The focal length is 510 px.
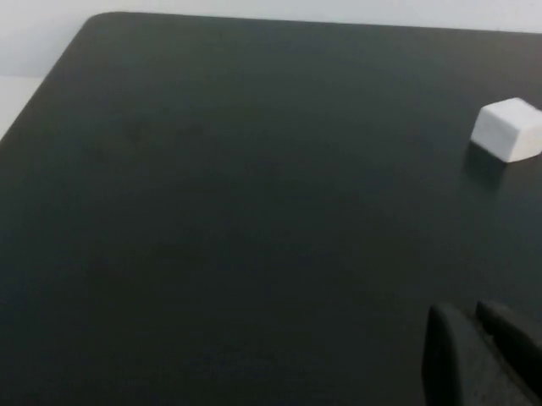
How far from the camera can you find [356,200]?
0.982 feet

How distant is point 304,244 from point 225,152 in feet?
0.318

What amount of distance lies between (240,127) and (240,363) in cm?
19.3

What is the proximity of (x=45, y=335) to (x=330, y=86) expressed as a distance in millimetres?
295

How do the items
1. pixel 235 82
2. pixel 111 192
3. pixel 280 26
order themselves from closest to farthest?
1. pixel 111 192
2. pixel 235 82
3. pixel 280 26

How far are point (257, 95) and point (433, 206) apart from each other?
6.73 inches

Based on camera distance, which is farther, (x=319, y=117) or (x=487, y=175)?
(x=319, y=117)

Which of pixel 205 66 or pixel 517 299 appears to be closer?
pixel 517 299

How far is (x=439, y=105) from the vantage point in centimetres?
40.8

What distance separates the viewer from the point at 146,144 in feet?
1.092

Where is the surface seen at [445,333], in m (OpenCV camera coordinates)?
(0.034, 0.025, 0.101)

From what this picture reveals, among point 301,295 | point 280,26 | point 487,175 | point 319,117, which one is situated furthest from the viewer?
point 280,26

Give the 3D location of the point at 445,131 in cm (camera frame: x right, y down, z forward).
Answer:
(12.4, -5.5, 37.4)

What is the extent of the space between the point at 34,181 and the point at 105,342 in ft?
0.417

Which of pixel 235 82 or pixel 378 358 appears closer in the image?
pixel 378 358

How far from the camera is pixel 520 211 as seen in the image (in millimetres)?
301

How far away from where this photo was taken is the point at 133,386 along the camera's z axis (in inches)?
7.70

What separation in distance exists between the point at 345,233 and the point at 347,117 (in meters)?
0.134

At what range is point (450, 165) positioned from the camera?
0.337 meters

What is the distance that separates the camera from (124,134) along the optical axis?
13.37 inches

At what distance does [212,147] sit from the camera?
33.4cm

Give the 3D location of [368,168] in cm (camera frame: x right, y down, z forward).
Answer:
(6.1, -2.5, 32.7)

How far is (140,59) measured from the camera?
442 mm
